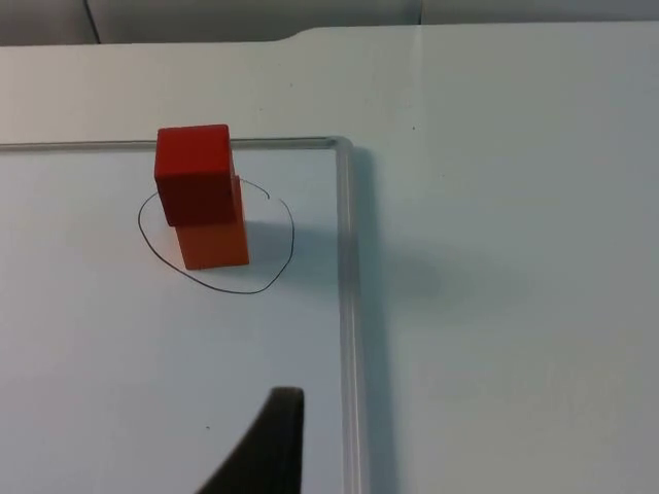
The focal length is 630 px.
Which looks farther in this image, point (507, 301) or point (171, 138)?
point (507, 301)

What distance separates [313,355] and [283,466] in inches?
13.81

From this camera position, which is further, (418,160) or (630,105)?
(630,105)

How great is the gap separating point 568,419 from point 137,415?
0.906 ft

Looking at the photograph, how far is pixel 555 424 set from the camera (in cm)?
40.1

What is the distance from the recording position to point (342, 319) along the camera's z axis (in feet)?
1.491

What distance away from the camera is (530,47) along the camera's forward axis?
0.694m

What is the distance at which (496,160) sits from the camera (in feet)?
1.872

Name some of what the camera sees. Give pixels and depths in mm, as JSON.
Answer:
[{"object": "edge strip", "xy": [350, 310], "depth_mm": 460}]

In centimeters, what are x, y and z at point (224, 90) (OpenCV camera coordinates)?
(-10.8, -18.3, 65.6)

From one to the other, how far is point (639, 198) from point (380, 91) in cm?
26.8

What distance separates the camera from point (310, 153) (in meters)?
0.577

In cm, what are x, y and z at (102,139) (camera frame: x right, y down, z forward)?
(-21.6, -12.0, 60.4)

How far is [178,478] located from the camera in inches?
14.99

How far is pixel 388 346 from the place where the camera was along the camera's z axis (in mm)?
443

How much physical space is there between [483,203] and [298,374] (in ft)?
0.743

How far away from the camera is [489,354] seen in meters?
0.436

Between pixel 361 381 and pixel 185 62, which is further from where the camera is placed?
pixel 185 62
